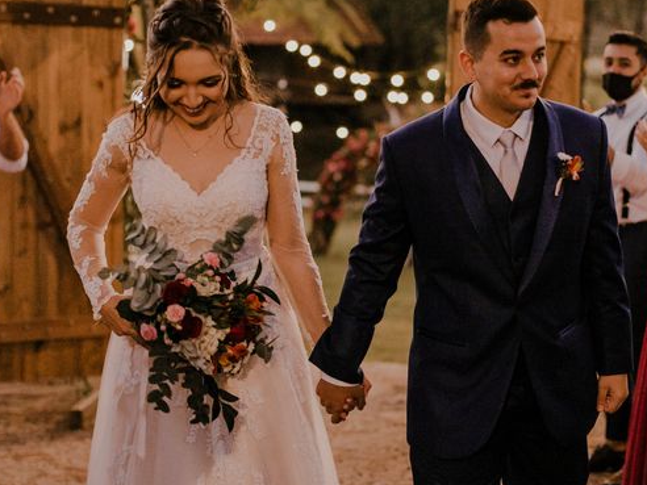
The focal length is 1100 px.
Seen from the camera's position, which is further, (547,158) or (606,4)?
(606,4)

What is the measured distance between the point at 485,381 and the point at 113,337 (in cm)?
131

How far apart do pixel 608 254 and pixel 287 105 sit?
83.3 feet

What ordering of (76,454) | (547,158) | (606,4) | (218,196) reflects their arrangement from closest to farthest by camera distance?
1. (547,158)
2. (218,196)
3. (76,454)
4. (606,4)

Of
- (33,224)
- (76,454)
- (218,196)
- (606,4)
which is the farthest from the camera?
(606,4)

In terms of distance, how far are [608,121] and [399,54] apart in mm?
23603

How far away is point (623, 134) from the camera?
5.83 m

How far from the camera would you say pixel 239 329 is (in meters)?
3.41

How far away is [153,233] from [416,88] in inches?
912

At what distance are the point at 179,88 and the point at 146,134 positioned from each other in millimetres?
253

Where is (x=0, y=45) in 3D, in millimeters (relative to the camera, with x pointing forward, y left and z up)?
(7298, 2133, 1304)

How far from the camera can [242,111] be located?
3.76m

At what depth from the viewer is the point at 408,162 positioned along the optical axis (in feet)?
10.3

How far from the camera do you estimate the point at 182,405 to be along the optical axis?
3.60 metres

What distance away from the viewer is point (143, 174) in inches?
145

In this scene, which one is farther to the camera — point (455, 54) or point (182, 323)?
point (455, 54)

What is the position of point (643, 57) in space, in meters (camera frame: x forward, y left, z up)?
(5.93, -1.74, 1.01)

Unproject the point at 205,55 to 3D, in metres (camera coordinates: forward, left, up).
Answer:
(3.52, 0.38, 0.60)

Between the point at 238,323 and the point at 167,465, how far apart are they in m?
0.55

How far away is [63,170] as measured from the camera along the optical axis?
7.51m

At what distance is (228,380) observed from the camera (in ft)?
12.0

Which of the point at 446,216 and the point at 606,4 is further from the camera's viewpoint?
the point at 606,4

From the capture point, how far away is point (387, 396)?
7772mm
